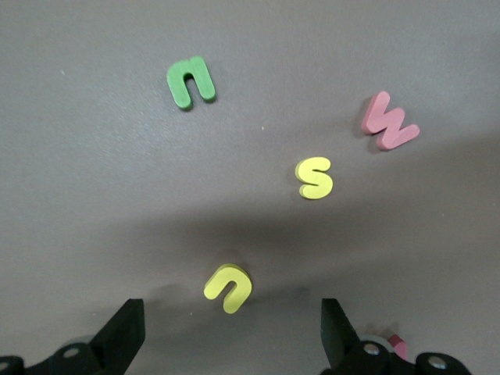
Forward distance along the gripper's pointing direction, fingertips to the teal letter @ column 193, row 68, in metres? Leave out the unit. 0.013
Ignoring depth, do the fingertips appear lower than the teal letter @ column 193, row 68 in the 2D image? yes
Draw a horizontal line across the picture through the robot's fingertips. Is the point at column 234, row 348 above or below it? below
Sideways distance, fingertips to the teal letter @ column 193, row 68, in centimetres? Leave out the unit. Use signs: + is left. 2.2
